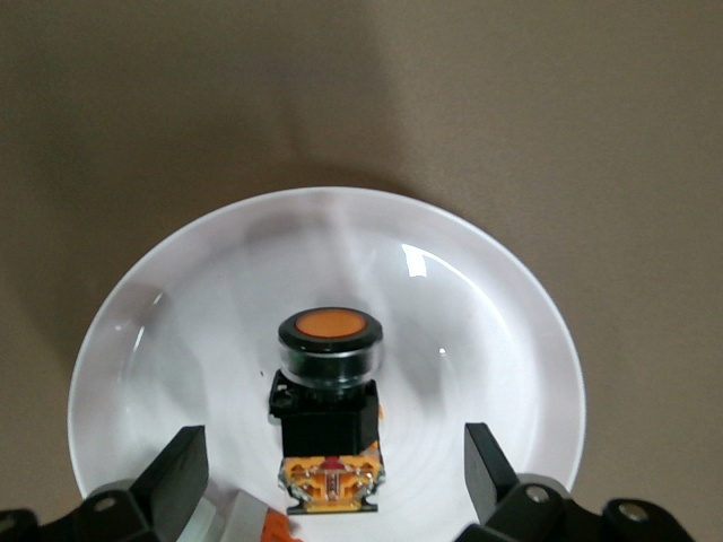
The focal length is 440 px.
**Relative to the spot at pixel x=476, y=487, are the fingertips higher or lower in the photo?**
In the photo, the fingertips appear higher than the spot at pixel x=476, y=487.

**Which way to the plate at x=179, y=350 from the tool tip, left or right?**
I'd say left.

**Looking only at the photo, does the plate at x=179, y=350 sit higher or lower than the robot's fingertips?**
The plate at x=179, y=350 is higher in the photo.

